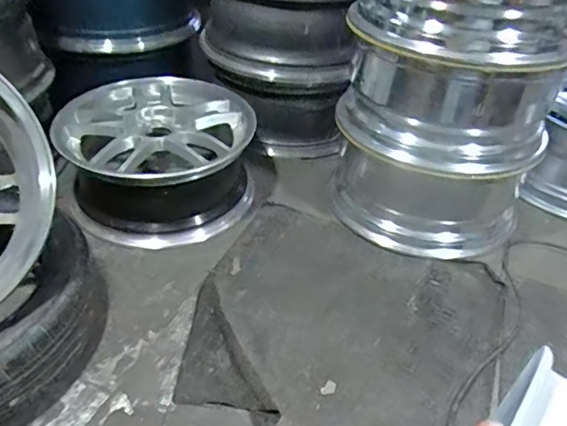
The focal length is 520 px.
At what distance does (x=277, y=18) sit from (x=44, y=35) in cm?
60.7

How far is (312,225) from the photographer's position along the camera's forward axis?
123.6cm

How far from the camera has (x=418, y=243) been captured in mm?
1199

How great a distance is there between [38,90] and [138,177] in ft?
1.357

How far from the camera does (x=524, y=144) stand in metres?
1.080

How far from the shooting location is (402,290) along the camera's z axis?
106.6 centimetres

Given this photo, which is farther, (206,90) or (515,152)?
(206,90)

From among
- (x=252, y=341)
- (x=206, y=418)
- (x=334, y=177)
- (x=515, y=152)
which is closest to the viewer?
(x=206, y=418)

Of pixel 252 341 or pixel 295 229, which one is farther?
pixel 295 229

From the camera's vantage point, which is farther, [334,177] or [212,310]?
[334,177]

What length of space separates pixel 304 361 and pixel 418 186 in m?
0.509

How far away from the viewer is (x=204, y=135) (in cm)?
119.9

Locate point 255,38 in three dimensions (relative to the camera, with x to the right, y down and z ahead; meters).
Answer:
(-0.080, -0.492, 1.455)

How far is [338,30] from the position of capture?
4.340 feet

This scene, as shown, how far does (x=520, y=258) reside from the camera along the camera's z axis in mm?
1159

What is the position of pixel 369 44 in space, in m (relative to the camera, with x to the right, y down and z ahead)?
(0.176, -0.346, 1.058)

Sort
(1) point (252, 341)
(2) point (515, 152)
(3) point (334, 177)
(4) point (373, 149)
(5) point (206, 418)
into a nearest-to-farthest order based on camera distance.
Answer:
1. (5) point (206, 418)
2. (1) point (252, 341)
3. (2) point (515, 152)
4. (4) point (373, 149)
5. (3) point (334, 177)

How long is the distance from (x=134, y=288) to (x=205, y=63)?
780mm

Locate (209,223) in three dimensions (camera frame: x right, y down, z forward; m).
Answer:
(-0.174, 0.024, 1.208)

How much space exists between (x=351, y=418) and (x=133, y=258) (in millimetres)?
577

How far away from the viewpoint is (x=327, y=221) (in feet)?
4.144

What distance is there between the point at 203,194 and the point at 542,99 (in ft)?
2.423

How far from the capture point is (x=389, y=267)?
1128 millimetres
